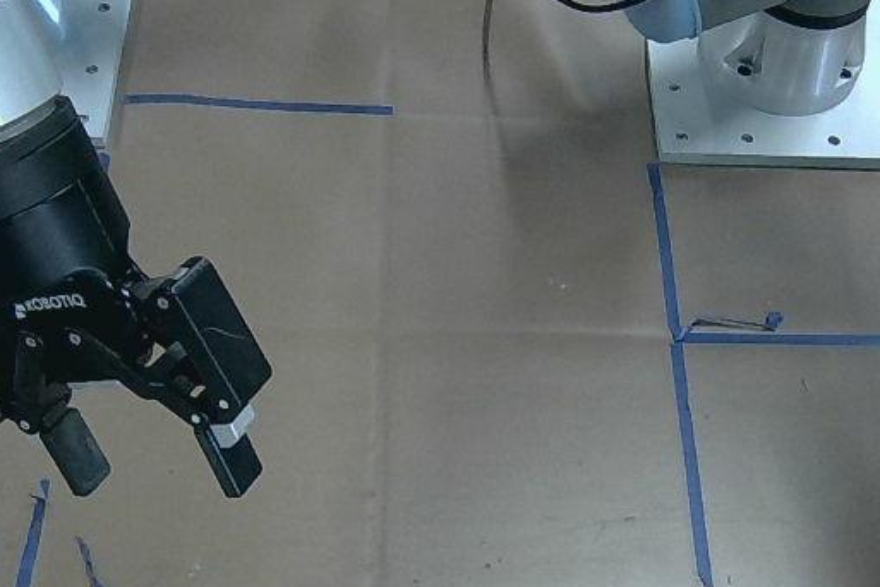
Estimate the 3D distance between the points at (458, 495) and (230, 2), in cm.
57.3
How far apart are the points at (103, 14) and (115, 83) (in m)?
0.09
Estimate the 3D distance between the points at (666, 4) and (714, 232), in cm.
21.0
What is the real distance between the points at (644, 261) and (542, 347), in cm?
12.7
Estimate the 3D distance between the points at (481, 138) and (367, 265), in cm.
18.1
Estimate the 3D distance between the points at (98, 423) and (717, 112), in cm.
61.3
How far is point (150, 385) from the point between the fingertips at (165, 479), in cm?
7.5
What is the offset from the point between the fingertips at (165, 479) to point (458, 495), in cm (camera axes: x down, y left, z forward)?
2.6, -13.1, 35.0
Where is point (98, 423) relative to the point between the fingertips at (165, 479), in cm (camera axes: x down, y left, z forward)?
-2.9, 14.5, 36.6
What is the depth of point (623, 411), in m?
0.95
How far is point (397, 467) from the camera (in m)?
0.91
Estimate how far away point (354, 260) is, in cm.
100.0
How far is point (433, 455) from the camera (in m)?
0.92
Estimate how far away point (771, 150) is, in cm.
108.3
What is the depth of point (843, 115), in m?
1.10
